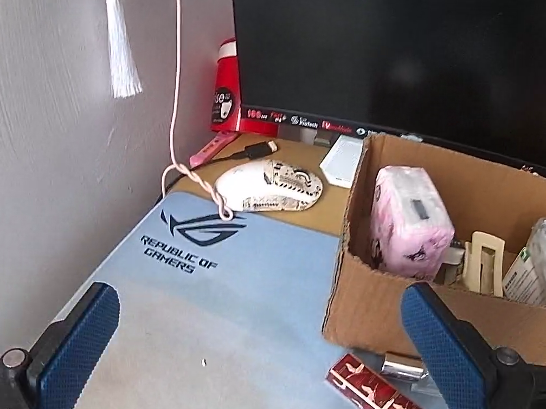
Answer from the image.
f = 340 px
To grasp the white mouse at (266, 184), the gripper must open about 55 mm.
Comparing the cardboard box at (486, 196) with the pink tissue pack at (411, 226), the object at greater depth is the cardboard box.
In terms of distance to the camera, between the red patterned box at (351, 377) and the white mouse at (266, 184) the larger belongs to the white mouse.
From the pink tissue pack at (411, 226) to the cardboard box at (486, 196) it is 152 mm.
